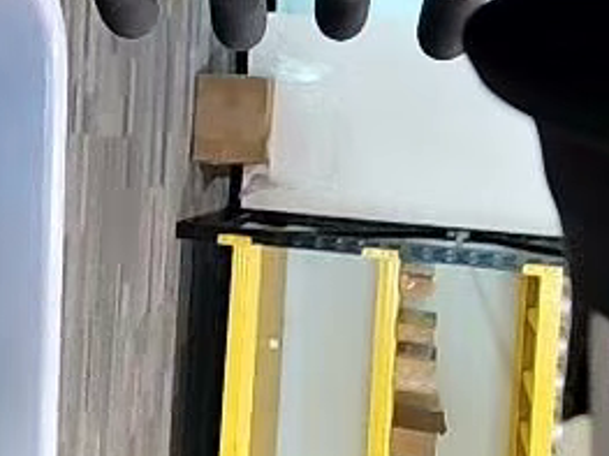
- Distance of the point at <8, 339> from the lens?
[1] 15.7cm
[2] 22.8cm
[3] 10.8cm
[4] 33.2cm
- 4
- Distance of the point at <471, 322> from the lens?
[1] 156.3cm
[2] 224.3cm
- 1
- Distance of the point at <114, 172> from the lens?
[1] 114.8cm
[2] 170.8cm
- 1
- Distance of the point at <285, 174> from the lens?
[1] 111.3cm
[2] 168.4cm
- 2
